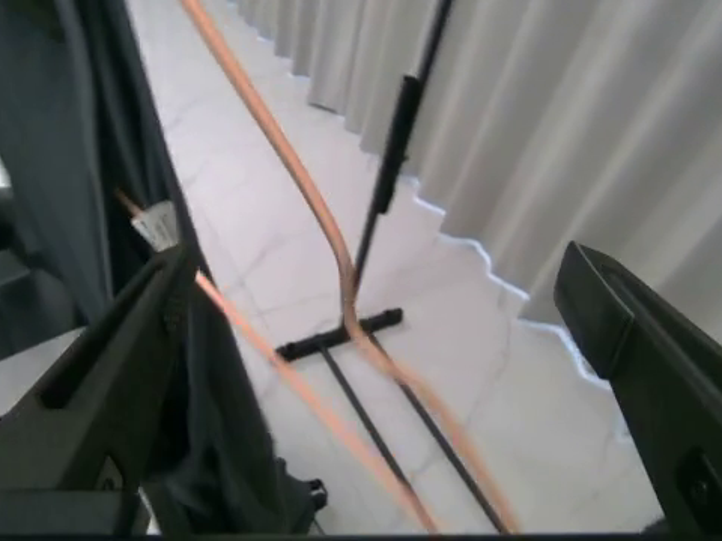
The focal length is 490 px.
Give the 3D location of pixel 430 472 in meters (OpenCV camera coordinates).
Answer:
(0.160, 0.468, 1.127)

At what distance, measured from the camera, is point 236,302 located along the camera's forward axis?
1.355 m

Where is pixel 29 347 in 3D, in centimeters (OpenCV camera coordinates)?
(-27.1, 6.3, 38.2)

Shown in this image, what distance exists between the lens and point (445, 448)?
117.4 cm

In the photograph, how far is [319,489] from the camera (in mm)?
886

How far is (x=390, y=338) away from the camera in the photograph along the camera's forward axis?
4.493ft

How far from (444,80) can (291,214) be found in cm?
67.5

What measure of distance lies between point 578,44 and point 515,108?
9.16 inches

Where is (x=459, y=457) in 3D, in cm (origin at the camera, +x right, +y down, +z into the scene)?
(23.3, 44.6, 116.4)

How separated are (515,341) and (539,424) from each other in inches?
10.11

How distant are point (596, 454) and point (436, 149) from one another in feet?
3.454

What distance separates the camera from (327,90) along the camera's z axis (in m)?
2.125

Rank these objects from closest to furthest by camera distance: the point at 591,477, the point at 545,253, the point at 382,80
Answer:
the point at 591,477, the point at 545,253, the point at 382,80

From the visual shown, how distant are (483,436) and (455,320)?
1.176 feet

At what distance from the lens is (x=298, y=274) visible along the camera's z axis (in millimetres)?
1472

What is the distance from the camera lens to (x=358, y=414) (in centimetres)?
118.7

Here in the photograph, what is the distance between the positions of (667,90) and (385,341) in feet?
2.894

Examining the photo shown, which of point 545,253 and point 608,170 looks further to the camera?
point 545,253

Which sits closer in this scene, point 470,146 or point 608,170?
point 608,170

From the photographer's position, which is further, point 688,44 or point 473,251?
point 473,251

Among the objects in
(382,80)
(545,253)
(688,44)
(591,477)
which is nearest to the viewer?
(688,44)

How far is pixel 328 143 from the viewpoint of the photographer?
1991 mm

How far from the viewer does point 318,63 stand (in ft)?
6.825
